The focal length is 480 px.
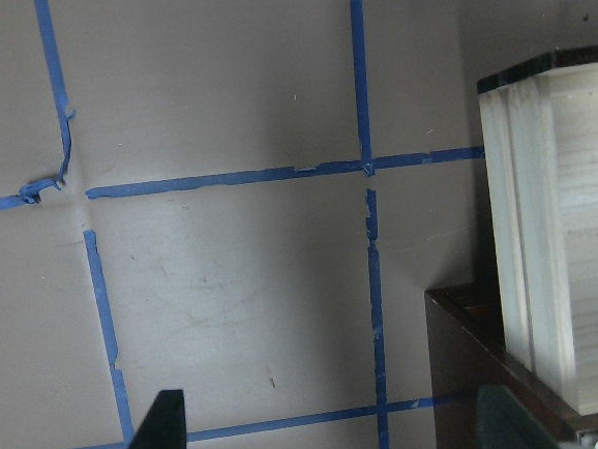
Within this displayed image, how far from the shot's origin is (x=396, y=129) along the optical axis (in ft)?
1.347

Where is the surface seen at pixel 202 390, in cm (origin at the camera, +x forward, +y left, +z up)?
(44.1, 8.9, -15.3)

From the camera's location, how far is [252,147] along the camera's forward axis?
0.400 metres

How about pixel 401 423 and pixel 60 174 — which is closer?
pixel 60 174

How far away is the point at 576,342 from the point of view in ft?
1.078

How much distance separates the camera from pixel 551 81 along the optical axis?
259mm

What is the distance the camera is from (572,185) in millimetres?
315

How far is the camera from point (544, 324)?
28.3cm

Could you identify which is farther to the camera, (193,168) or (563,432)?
(193,168)

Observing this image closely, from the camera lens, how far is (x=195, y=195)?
1.321ft

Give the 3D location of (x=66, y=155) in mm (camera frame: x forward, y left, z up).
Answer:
(384, 187, 56)

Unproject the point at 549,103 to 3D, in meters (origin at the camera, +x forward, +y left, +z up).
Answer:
(0.260, -0.134, 0.065)

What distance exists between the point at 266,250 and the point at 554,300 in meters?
0.227

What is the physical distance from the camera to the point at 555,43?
41.0 cm

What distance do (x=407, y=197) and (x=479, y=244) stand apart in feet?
0.274

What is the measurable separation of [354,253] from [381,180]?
0.069 m

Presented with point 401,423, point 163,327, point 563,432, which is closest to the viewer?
point 563,432

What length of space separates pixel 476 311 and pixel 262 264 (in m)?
0.180

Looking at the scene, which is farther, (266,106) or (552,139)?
(266,106)

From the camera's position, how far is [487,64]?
0.408m

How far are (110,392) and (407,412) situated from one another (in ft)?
0.923

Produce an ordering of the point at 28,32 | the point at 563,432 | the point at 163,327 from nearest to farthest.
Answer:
1. the point at 563,432
2. the point at 28,32
3. the point at 163,327

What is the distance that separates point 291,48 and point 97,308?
275 millimetres
